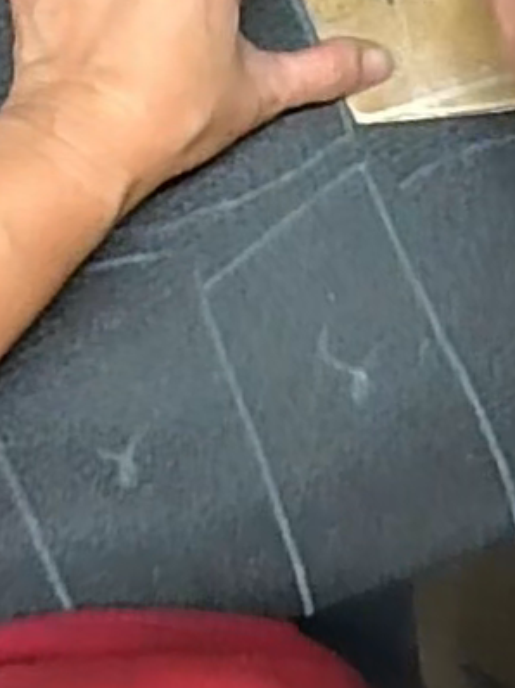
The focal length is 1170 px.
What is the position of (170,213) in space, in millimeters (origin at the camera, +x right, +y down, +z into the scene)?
(-29, -44, 389)

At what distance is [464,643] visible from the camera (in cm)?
124.1

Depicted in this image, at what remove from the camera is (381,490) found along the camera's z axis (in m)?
0.396

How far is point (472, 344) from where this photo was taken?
40.1cm

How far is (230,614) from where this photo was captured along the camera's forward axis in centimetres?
38.7

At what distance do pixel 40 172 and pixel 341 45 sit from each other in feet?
0.378

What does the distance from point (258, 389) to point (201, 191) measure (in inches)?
2.73

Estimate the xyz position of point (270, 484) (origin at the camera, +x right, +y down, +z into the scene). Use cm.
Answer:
(0.4, 4.6, 39.0)

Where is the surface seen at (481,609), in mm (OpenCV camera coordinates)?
(232, 273, 1237)

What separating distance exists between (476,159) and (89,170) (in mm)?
144

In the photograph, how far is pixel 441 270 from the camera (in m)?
0.402

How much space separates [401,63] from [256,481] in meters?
0.152

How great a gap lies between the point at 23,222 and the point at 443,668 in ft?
3.326

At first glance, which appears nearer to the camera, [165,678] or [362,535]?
[165,678]

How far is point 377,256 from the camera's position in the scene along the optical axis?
1.310 ft

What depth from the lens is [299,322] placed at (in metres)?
0.396

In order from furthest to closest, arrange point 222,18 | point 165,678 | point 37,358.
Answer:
point 37,358, point 222,18, point 165,678

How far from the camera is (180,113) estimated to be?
347mm

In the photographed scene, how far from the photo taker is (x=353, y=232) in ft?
1.308

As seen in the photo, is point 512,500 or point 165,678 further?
point 512,500

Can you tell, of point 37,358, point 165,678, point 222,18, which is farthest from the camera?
point 37,358

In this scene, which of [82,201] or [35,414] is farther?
[35,414]

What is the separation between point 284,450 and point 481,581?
901 millimetres
